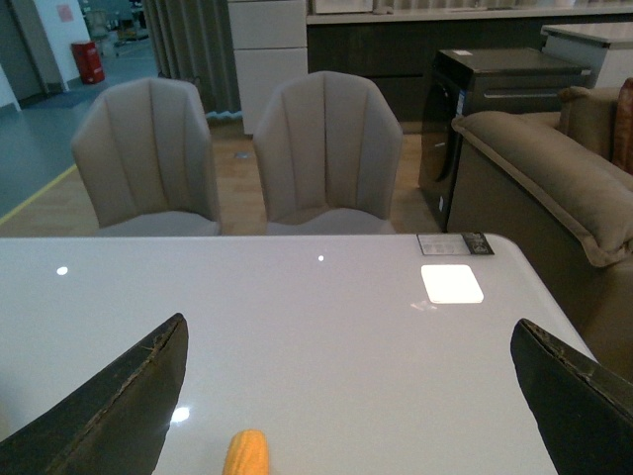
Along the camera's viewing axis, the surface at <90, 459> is 6.4 centimeters out.
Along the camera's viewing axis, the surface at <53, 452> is 5.9 centimeters out.
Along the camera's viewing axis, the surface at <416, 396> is 50.5 centimeters out.
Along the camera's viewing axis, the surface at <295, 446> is 44.4 centimeters out.
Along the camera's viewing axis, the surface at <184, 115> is 120.6 centimeters out.
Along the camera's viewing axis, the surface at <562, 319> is 62.2 centimeters out.
